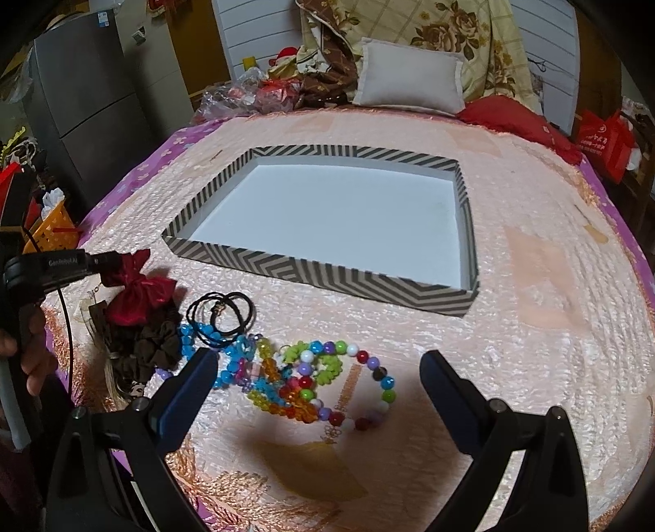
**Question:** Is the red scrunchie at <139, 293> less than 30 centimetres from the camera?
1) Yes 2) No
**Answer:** 1

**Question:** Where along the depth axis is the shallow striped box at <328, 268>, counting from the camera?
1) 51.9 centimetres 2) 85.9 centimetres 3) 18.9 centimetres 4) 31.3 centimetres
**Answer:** 3

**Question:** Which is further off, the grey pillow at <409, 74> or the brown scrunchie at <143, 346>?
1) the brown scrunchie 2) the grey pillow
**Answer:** 2

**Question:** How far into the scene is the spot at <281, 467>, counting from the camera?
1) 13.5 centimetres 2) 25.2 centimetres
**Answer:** 1

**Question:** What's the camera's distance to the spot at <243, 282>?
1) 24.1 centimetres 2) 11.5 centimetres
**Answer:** 1

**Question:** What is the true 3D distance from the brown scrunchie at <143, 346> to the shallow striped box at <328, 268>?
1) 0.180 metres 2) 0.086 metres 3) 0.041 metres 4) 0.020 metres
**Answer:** 1

